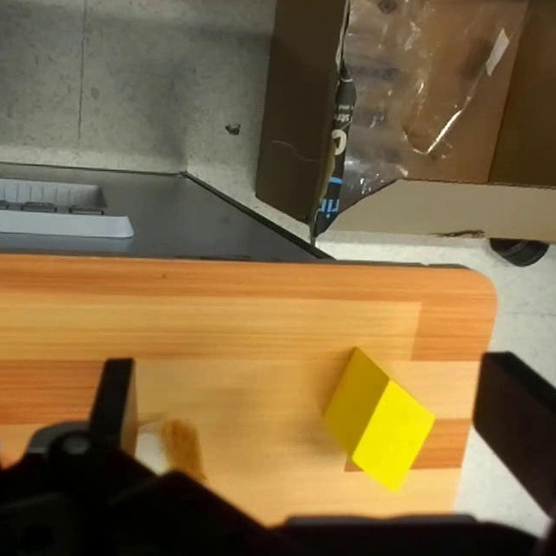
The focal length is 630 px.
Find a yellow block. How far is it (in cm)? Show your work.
Location: (380, 421)
Endpoints: (345, 453), (404, 388)
Apparent span = √((404 - 345)² + (453 - 388)²) = 88 px
Physical span ≈ 3.7 cm
Distance = focal length × physical span / apparent span = 630 × 3.7 / 88 = 26.5 cm
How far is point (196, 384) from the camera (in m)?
0.29
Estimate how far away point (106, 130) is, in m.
0.80
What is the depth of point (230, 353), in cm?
28.6
